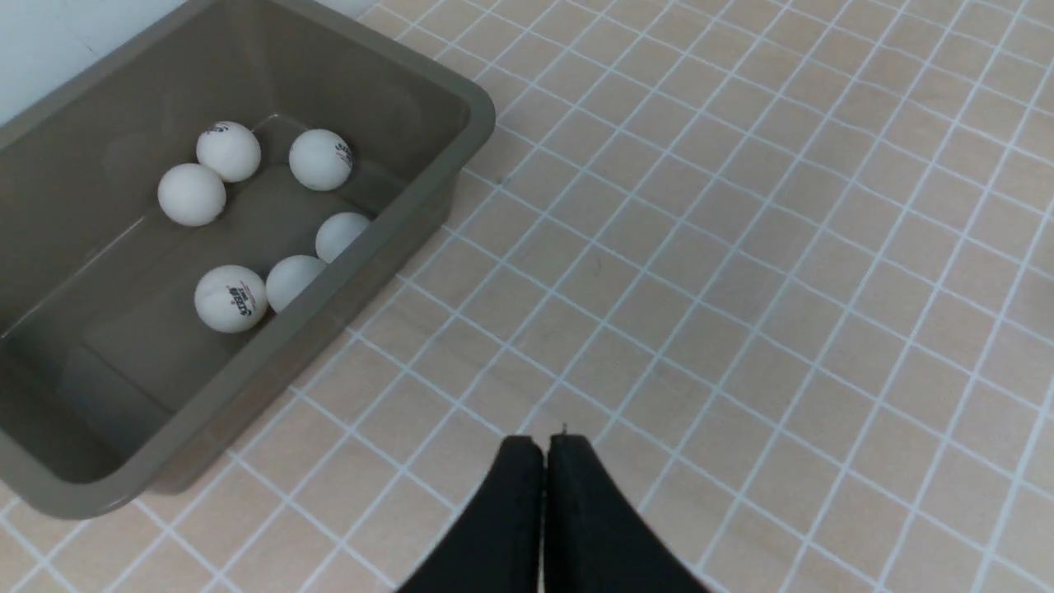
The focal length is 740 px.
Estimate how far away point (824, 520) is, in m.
0.396
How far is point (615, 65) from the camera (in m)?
0.609
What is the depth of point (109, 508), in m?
0.306
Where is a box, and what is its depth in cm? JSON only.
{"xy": [486, 123], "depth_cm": 43.9}
